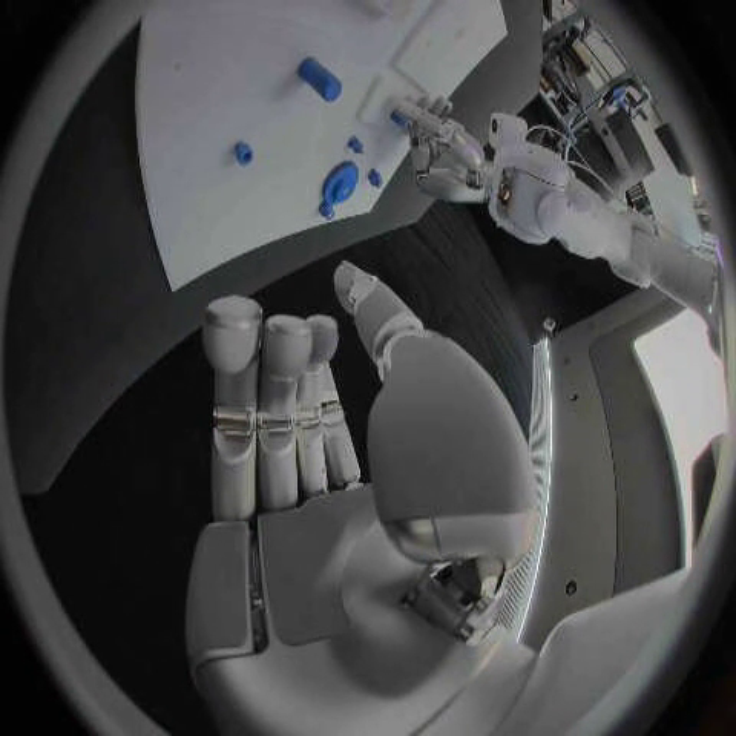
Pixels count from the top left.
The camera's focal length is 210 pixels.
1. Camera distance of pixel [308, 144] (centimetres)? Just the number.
16.3
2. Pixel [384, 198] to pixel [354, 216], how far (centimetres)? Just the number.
8.0
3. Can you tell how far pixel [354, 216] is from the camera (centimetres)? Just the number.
38.2
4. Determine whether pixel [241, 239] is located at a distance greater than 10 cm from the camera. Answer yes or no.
Yes
